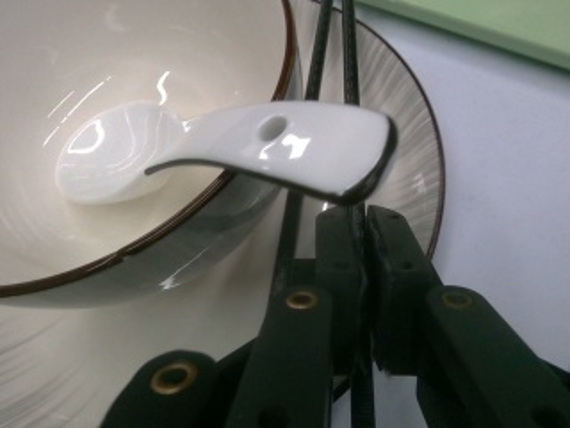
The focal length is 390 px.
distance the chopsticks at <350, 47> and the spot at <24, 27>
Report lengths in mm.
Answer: 108
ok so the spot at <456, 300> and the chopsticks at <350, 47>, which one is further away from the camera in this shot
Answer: chopsticks at <350, 47>
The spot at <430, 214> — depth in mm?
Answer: 110
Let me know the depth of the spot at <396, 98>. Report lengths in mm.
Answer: 138
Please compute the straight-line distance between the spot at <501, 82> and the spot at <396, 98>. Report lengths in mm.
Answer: 63
